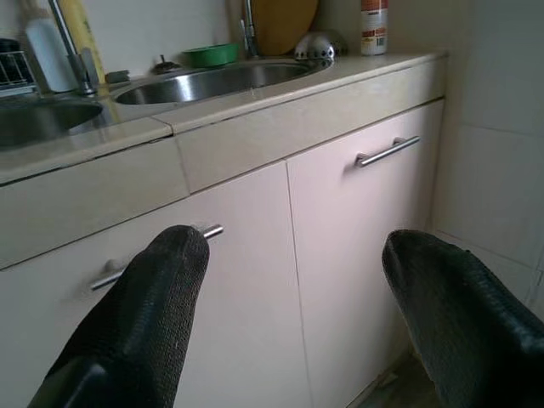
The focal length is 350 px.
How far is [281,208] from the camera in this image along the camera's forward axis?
0.474 metres

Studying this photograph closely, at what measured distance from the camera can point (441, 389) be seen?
0.241 feet

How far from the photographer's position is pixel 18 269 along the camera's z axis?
28.4cm

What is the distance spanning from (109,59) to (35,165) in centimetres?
58.8

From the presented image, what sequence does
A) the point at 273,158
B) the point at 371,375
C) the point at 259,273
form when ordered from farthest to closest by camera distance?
the point at 371,375, the point at 259,273, the point at 273,158

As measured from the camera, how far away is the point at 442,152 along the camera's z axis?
2.185 feet

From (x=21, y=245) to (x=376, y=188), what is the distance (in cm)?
49.2

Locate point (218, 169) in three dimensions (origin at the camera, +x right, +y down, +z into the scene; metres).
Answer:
(-0.063, -0.038, 0.386)

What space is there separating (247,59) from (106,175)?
68.0cm

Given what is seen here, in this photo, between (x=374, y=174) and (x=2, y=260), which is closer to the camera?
(x=2, y=260)

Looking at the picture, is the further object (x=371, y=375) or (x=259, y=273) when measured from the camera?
(x=371, y=375)

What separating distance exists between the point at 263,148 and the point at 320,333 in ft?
1.289

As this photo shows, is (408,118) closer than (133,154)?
No

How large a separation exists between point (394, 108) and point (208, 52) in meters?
0.459

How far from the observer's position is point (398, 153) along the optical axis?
1.924 ft

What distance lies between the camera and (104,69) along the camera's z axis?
29.62 inches

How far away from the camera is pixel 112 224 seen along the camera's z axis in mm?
315

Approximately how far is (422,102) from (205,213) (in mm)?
418

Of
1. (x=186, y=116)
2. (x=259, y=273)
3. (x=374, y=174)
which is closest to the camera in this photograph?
(x=186, y=116)

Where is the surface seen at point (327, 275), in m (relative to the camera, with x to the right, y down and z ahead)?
(0.091, 0.124, 0.590)

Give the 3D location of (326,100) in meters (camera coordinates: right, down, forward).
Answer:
(0.070, -0.136, 0.458)

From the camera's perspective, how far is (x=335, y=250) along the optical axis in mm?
578

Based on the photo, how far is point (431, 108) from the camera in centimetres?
59.6
